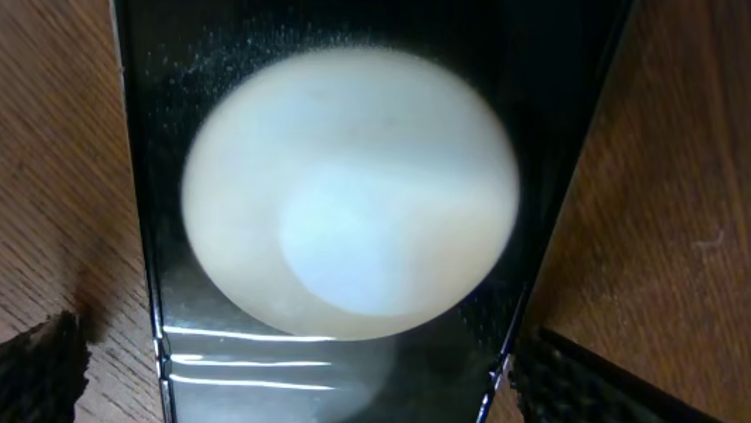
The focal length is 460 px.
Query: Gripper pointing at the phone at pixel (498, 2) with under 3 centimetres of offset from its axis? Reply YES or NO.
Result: NO.
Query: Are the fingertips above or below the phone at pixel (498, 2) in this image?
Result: Below.
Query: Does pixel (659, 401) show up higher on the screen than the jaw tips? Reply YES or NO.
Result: NO.
